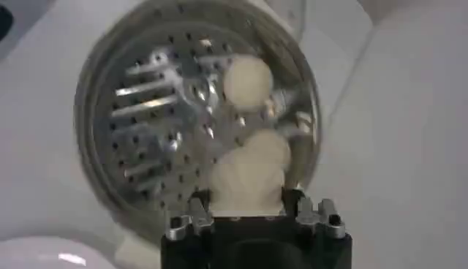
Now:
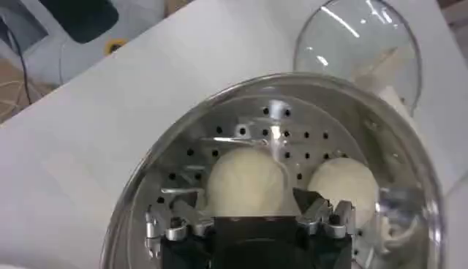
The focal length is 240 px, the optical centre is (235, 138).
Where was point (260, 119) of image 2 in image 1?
[169, 46]
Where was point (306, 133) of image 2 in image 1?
[208, 48]
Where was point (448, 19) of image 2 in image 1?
out of view
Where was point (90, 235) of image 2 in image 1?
[72, 197]
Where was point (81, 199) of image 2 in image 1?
[51, 171]
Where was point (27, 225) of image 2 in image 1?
[10, 207]
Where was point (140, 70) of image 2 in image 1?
[57, 46]
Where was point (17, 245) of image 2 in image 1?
[10, 225]
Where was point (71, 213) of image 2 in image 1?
[47, 185]
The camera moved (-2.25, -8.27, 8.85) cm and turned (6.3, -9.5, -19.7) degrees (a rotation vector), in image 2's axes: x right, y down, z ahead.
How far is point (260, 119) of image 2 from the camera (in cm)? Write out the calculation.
Same point in image 1: (169, 46)
Lens distortion: small
With the camera's turn undone = (169, 46) rotated by (-6.3, 9.5, 19.7) degrees = (239, 67)
Disparity in y = 67 - 119 = -52 px
Pixels from centre = 67 - 138 = -71 px
Depth = (focal length * move down - pixels from centre * move ahead) / disparity = (240 * (-8.27) - (-71) * 8.85) / (-52) = (-1984.8 - (-628.35)) / (-52) = -1356.45 / (-52) = 26.1 cm
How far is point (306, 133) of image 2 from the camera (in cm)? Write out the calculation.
Same point in image 1: (208, 48)
Lens distortion: small
With the camera's turn undone = (208, 48) rotated by (-6.3, 9.5, 19.7) degrees = (274, 79)
Disparity in y = 79 - 133 = -54 px
Pixels from centre = 79 - 138 = -59 px
Depth = (focal length * move down - pixels from centre * move ahead) / disparity = (240 * (-8.27) - (-59) * 8.85) / (-54) = (-1984.8 - (-522.15)) / (-54) = -1462.65 / (-54) = 27.1 cm
